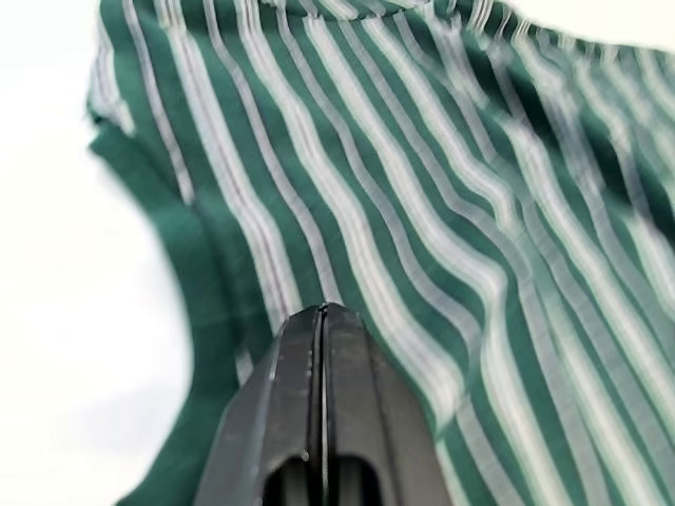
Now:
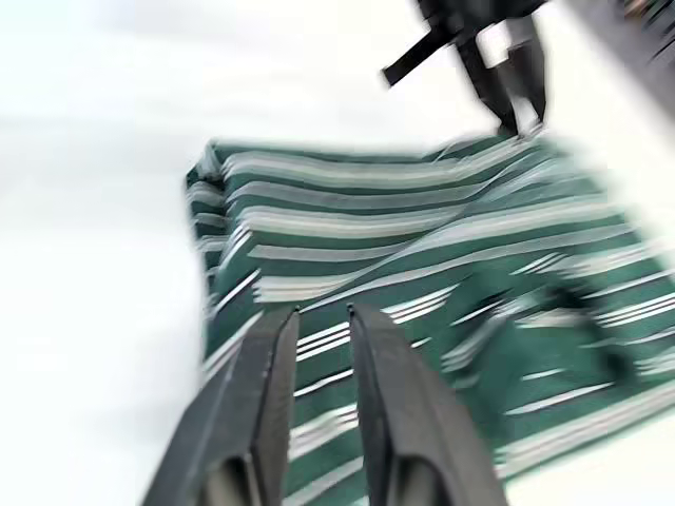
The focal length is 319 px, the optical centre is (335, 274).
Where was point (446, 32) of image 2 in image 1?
out of view
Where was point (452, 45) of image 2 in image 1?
out of view
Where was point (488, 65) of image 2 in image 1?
out of view
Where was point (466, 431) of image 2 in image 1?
on the gripper
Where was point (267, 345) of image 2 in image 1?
on the gripper
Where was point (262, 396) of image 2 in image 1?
on the gripper
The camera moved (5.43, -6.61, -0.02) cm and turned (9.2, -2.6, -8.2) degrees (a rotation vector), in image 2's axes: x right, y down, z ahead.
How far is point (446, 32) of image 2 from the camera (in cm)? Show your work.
In image 1: out of view, so can't triangulate
Depth by eye ≈ 21.0 cm
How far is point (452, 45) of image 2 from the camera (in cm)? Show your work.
In image 1: out of view, so can't triangulate
Depth by eye ≈ 21.6 cm
